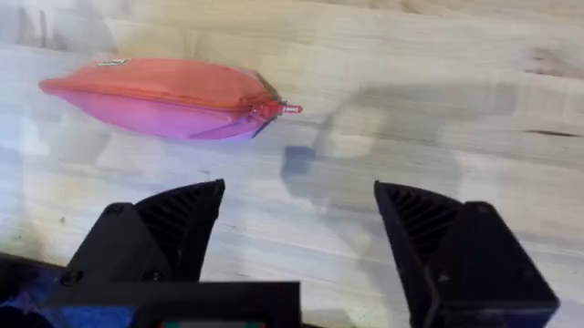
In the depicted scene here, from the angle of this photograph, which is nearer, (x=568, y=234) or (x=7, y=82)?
(x=568, y=234)

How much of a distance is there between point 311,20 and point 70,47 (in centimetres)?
30.2

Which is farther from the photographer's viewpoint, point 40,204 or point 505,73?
point 40,204

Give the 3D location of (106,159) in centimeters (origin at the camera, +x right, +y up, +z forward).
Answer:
(-24.4, -0.1, 42.9)

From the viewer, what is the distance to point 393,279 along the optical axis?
39.7cm

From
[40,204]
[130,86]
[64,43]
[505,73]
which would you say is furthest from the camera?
[40,204]

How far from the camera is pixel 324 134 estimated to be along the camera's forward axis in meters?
0.39

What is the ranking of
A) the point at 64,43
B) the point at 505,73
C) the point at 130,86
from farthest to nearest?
the point at 64,43
the point at 505,73
the point at 130,86

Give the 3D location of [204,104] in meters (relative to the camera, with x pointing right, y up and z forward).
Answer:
(-0.084, 0.051, 0.307)

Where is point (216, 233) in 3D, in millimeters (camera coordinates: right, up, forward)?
(-100, -94, 421)

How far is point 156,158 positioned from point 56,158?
143 millimetres

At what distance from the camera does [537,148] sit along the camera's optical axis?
0.36 meters

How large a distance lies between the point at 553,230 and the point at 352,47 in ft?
0.98

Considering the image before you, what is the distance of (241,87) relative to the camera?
0.34 meters

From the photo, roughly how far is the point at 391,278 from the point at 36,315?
0.48m

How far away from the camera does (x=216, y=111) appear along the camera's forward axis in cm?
30.9

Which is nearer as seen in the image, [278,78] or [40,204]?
[278,78]

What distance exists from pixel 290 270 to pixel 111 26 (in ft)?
1.21

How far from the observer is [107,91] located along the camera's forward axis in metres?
0.31

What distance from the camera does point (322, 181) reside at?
1.290 feet

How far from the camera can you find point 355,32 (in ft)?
1.20

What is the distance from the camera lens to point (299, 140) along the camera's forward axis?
390mm

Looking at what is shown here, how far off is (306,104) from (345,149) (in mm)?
69
